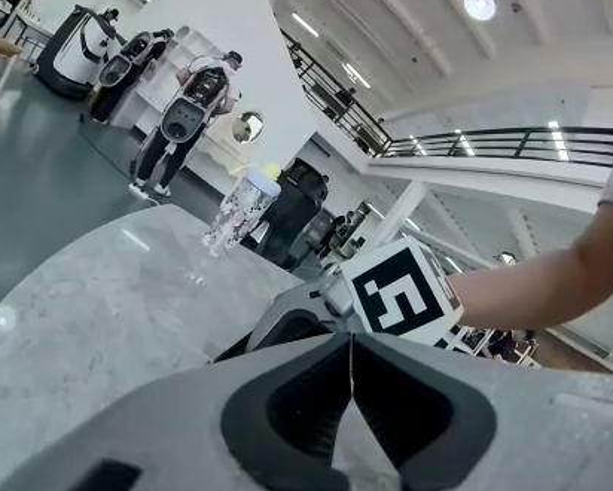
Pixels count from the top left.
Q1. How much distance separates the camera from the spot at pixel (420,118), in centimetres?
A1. approximately 467.2 cm

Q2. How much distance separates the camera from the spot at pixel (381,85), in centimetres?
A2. approximately 506.0 cm

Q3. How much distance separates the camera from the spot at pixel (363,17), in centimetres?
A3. approximately 384.6 cm

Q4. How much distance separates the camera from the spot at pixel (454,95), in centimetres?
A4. approximately 352.4 cm

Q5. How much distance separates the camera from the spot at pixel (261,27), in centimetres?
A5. approximately 277.5 cm

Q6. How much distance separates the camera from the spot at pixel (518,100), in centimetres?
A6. approximately 236.7 cm

